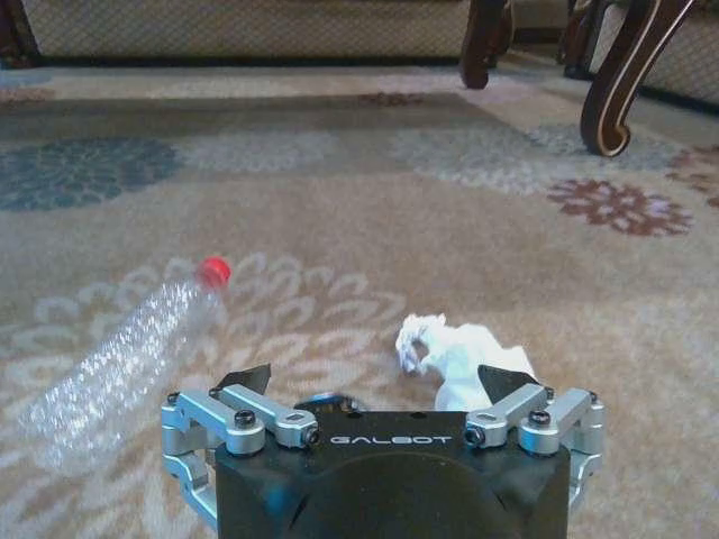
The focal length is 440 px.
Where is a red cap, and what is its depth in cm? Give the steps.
Position in the image: (218, 272)
Edges: (204, 260), (226, 282)
Span in pixels = sqrt((226 - 204)^2 + (282 - 260)^2) = 31 px
Real span ≈ 3.2 cm
Depth = focal length * real span / span in pixels = 440 * 3.2 / 31 = 45.4 cm
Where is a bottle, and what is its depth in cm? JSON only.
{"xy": [85, 416], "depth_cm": 29.0}
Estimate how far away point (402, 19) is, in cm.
173.7
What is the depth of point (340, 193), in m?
0.72
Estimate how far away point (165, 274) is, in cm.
51.5
